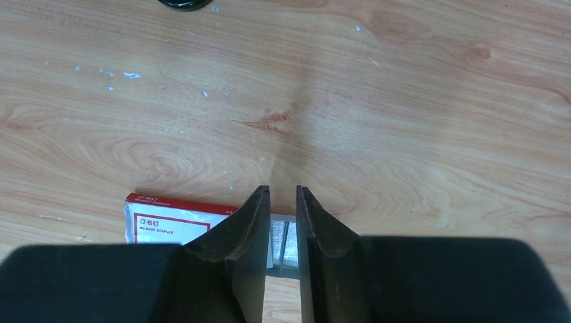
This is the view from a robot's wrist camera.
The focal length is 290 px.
i need the depth for the red-and-white box at [175, 224]
Roughly is fine.
About 16 cm

Depth of the point at [105, 208] from the viewer? Roughly is fine.
About 17 cm

Does the point at [240, 236] or the point at [153, 34] sit farther from the camera?
The point at [153, 34]

Can you tell how far the point at [224, 202] is from the camera? Roughly is fine.
About 17 cm

